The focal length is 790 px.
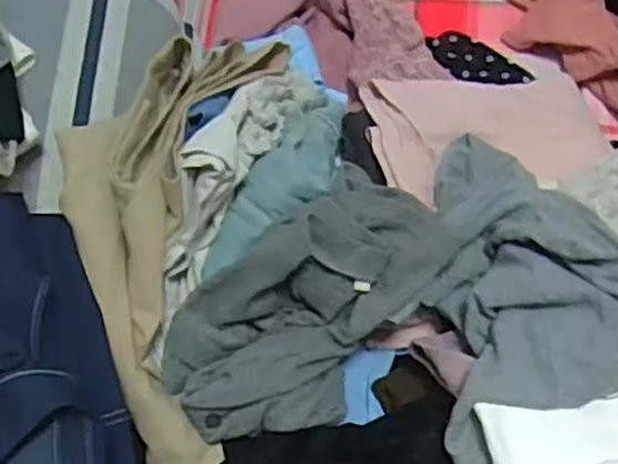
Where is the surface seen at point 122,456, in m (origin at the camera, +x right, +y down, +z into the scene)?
(-0.132, 0.159, 0.560)

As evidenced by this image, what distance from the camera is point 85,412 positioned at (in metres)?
0.50

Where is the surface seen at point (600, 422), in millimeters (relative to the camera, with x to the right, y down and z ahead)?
(198, 129, 530)

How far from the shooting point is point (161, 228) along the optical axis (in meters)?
0.59

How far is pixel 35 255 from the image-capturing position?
1.864 ft

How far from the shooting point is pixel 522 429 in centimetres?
52.4

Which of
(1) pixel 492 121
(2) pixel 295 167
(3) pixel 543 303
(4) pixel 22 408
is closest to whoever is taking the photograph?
(4) pixel 22 408

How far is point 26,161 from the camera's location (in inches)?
24.09

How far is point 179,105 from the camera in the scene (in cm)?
63.1

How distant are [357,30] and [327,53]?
0.185ft

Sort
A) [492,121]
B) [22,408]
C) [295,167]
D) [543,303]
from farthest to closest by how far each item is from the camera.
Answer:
[492,121], [295,167], [543,303], [22,408]

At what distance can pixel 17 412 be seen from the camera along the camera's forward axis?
47.7 centimetres

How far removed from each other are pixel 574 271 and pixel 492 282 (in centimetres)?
6.7

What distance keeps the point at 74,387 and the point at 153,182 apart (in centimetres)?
16.2

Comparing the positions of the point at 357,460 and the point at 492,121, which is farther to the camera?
the point at 492,121

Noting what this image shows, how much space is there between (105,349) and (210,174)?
14.9 cm

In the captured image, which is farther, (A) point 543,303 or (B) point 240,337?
(B) point 240,337

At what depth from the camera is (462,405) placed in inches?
21.54

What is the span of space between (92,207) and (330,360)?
219 mm

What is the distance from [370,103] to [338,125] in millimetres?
37

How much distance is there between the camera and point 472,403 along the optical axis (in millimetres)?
537

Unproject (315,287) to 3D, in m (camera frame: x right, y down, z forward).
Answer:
(0.005, 0.045, 0.638)

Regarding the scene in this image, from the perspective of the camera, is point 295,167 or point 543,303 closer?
point 543,303
